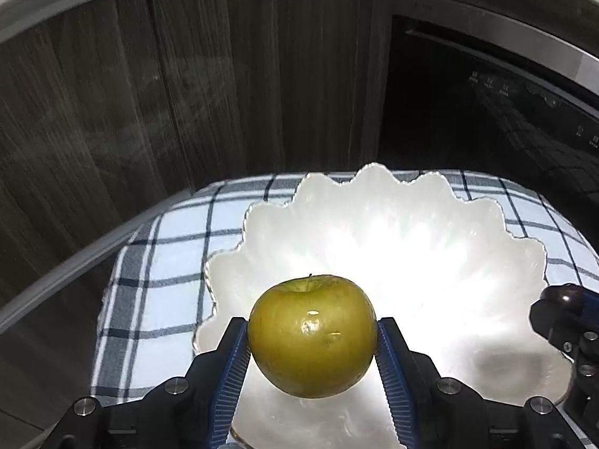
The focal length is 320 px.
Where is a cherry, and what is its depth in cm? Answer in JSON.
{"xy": [566, 296], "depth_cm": 12.6}
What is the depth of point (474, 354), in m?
0.237
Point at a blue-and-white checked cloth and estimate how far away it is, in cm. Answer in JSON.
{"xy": [158, 263], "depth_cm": 30.4}
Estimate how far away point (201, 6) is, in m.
0.300
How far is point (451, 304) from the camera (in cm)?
27.4
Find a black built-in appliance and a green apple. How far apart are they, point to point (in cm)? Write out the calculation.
Black built-in appliance: at (552, 131), depth ≈ 36.5 cm
Green apple: at (312, 335), depth ≈ 9.6 cm
Difference across the image ≈ 41.2 cm
Depth difference = 36.5 - 9.6 = 26.9 cm
Straight-line distance = √(difference across the image² + depth difference²) = √(41.2² + 26.9²) = 49.2 cm
